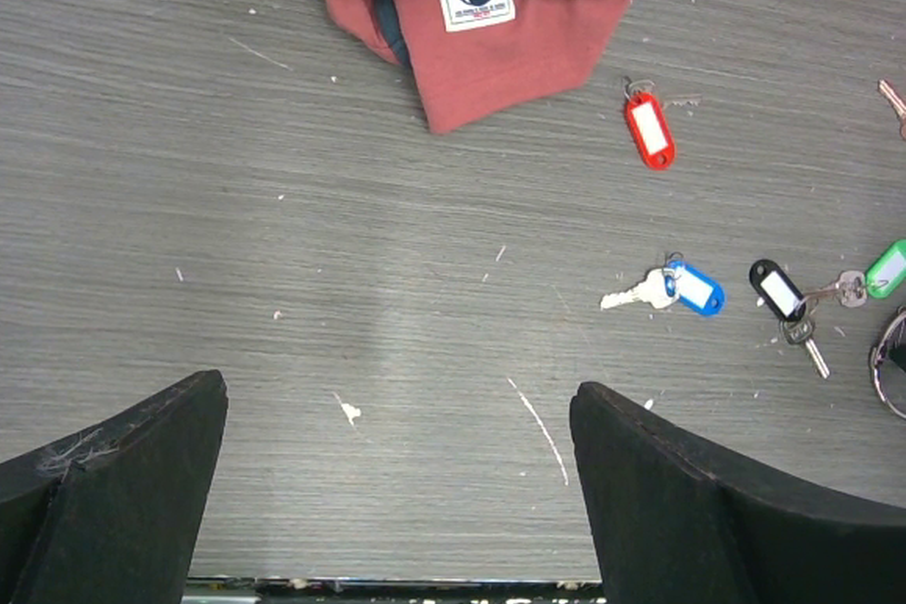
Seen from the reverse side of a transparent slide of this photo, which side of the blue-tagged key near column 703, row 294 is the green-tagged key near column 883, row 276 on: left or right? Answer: left
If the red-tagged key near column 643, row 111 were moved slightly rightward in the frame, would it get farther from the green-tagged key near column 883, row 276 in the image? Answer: no
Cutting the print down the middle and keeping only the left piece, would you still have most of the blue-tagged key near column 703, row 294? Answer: no
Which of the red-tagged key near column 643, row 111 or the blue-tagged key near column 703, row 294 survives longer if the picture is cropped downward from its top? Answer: the blue-tagged key
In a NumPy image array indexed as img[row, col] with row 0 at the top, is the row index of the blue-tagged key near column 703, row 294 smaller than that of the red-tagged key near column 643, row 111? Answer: no
